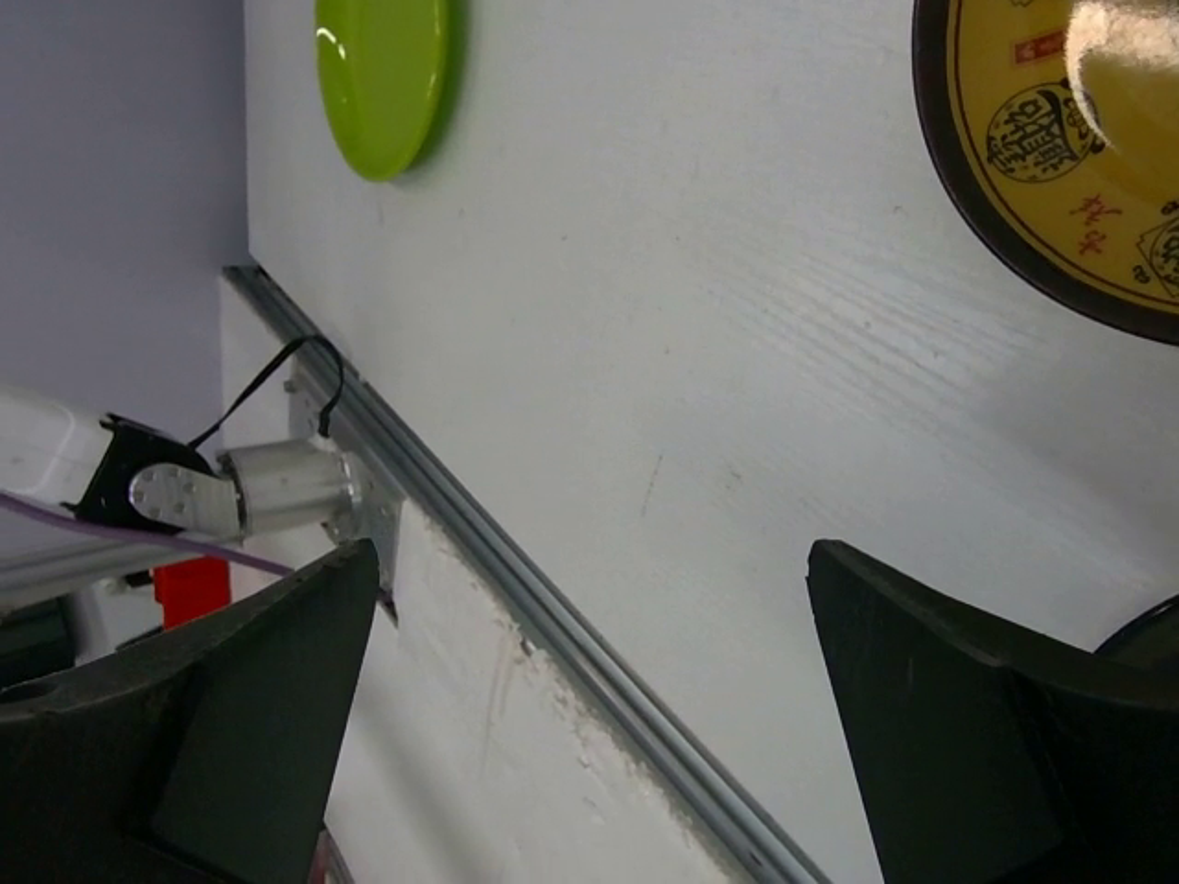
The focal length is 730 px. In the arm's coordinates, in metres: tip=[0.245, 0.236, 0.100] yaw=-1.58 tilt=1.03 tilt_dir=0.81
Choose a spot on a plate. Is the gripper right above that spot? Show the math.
Plate: at (378, 46)
Where the gripper would land: (876, 471)
Offset right in the image ≈ -0.298 m
Offset up in the image ≈ 0.186 m
Image right, in the arm's axes = (cos(yaw), sin(yaw)) = (cos(-1.58), sin(-1.58)) = (-0.009, -1.000)
Image up, in the arm's axes = (-sin(yaw), cos(yaw)) = (1.000, -0.009)
Move = offset right * image right + offset up * image up = -0.298 * (-0.009, -1.000) + 0.186 * (1.000, -0.009) = (0.189, 0.296) m
Target = tip + move = (0.245, 0.236) + (0.189, 0.296) = (0.434, 0.532) m
Length of the move = sqrt(0.189^2 + 0.296^2) = 0.351 m
Lined up (within 0.02 m)? 0.351 >= 0.02, so no
